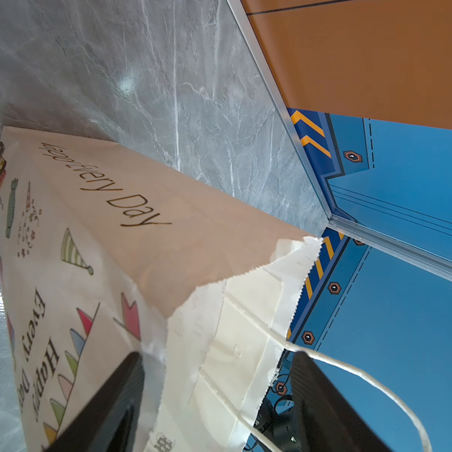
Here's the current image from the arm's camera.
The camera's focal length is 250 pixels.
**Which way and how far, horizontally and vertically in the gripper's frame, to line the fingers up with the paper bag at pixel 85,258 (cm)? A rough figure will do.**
6 cm to the left, 2 cm up.

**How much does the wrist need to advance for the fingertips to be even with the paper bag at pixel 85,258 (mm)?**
35 mm.

